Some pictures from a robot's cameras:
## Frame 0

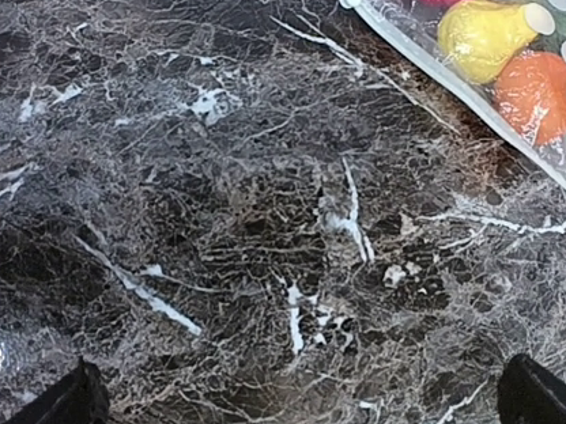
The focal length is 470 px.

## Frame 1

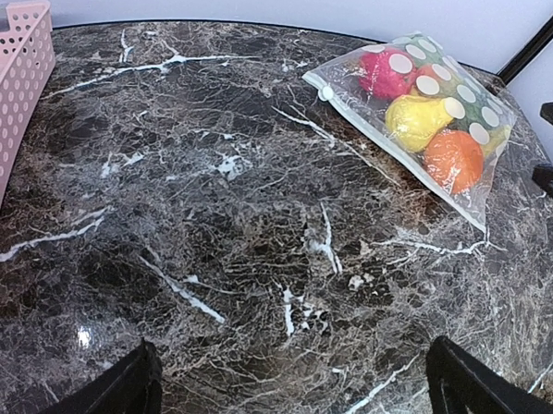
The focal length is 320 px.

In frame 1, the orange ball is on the right.
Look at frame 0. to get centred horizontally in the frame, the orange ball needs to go left.
